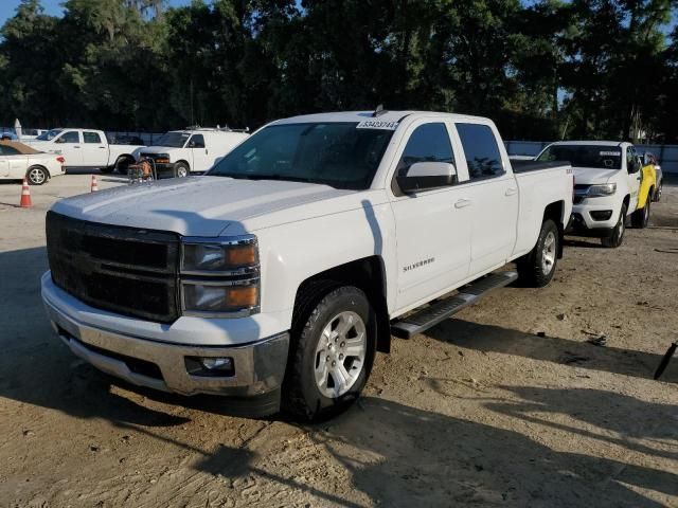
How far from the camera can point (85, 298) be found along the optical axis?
3549 millimetres

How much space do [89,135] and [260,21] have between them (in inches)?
902

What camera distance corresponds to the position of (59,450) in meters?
3.44

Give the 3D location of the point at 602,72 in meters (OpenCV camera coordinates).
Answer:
(14.40, -9.94, 33.03)

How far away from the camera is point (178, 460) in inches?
132

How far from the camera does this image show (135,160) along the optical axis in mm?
23656

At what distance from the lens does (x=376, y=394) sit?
13.8 feet

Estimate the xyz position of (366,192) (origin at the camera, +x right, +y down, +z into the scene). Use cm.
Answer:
(18, -40, 394)

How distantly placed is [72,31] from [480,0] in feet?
156

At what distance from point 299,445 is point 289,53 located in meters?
36.1

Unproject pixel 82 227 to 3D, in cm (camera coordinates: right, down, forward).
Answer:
(-147, -15, 346)

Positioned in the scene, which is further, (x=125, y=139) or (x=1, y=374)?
(x=125, y=139)

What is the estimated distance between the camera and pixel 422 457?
11.2 ft

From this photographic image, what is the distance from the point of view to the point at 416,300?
4438 mm

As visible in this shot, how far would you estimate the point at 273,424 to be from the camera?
3.75 meters

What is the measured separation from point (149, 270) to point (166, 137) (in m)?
20.7

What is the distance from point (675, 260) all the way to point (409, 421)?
6.77m

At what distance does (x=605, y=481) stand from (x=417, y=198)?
6.97ft

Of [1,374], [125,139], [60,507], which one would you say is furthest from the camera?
[125,139]

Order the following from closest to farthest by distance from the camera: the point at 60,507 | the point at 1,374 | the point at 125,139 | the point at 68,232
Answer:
the point at 60,507 < the point at 68,232 < the point at 1,374 < the point at 125,139

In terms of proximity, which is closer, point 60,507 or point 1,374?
point 60,507

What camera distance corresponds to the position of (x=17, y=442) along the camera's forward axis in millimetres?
3508
